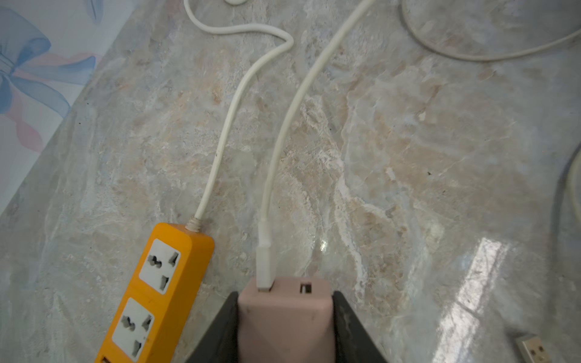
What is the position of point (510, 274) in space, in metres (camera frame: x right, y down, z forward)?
(0.145, 0.054, 0.131)

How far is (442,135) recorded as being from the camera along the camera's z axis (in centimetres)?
16.5

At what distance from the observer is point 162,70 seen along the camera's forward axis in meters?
0.30

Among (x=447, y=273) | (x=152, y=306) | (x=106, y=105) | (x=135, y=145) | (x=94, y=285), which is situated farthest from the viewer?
(x=106, y=105)

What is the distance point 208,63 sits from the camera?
0.900 feet

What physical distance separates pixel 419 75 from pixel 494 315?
17.9cm

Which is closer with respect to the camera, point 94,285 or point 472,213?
point 472,213

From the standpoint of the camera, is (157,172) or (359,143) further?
(157,172)

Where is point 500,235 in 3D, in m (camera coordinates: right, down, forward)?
(0.146, 0.032, 0.138)

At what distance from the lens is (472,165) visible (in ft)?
0.50

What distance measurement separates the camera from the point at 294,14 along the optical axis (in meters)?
0.25

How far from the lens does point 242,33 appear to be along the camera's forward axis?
269 mm

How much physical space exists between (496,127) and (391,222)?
0.342 ft

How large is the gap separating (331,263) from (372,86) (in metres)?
0.16

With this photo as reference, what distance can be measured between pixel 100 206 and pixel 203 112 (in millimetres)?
178

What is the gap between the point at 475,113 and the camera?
0.531 feet

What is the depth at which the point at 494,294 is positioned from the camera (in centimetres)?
13.1
